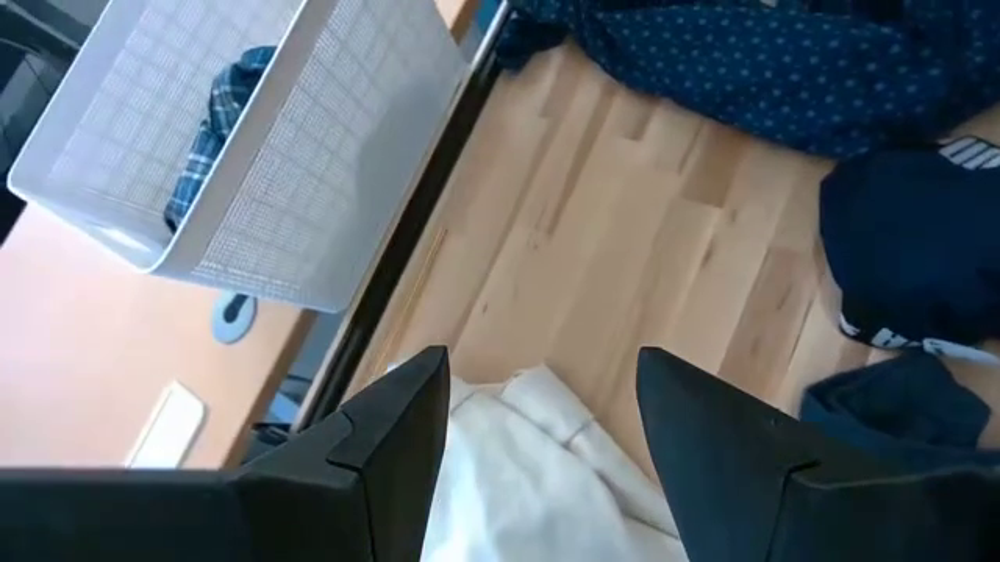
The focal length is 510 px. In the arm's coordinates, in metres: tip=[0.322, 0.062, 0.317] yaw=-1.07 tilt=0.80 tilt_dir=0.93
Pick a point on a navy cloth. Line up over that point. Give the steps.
Navy cloth: pixel (894, 406)
Where the gripper would land: (688, 447)
Offset right in the image ≈ 0.134 m
Offset up in the image ≈ 0.020 m
Image right, in the arm's axes = (cos(yaw), sin(yaw)) = (cos(-1.07), sin(-1.07)) = (0.480, -0.877)
Image up, in the arm's axes = (-sin(yaw), cos(yaw)) = (0.877, 0.480)
Move = offset right × image right + offset up × image up = 0.134 × (0.480, -0.877) + 0.020 × (0.877, 0.480) = (0.082, -0.108) m
Target = tip + move = (0.322, 0.062) + (0.082, -0.108) = (0.404, -0.046) m
Distance to move = √(0.082² + (-0.108)²) = 0.136 m
Already lined up (within 0.02 m)? 0.136 ≥ 0.02, so no
